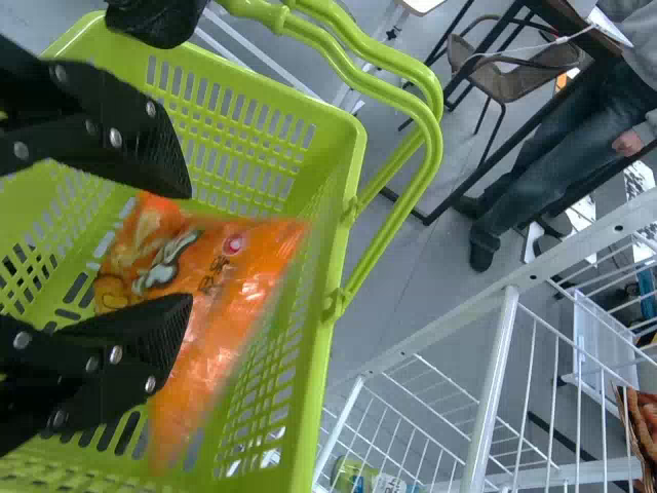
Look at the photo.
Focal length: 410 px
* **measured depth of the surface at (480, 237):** 179.4 cm
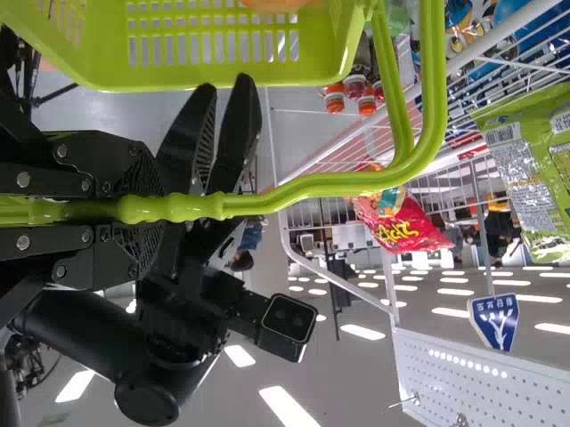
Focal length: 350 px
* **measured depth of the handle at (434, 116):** 14.7 cm
